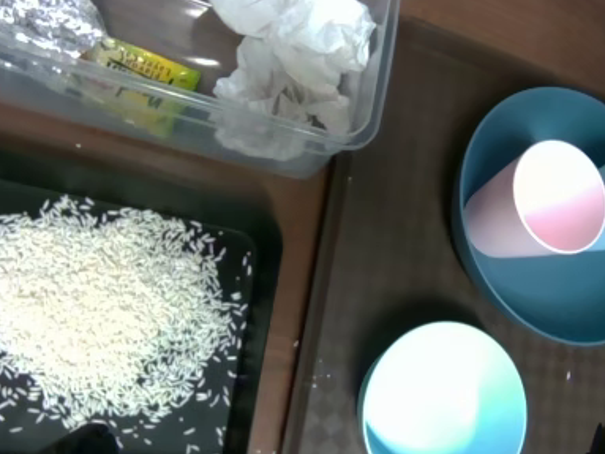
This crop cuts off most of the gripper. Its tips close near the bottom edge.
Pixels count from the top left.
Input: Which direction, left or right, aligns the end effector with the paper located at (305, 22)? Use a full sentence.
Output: The paper located at (305, 22) lies to the gripper's left.
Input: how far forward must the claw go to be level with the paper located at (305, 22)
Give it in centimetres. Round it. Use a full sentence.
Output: In the pointing direction, the distance still to close between the jaws and the paper located at (305, 22) is 29 centimetres.
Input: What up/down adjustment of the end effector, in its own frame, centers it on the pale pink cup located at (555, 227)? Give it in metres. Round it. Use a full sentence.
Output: For the arm to point straight at the pale pink cup located at (555, 227), its up/down shift in the tool frame is 0.06 metres down.
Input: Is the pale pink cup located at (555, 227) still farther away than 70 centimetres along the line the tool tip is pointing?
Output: no
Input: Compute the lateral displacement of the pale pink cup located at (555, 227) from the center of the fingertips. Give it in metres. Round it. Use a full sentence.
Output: The side offset from the fingertips to the pale pink cup located at (555, 227) works out to 0.15 metres to the right.
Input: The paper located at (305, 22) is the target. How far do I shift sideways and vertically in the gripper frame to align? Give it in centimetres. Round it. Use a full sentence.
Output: Aligning the claw with the paper located at (305, 22) in the gripper frame takes 3 centimetres to the left and 7 centimetres up.
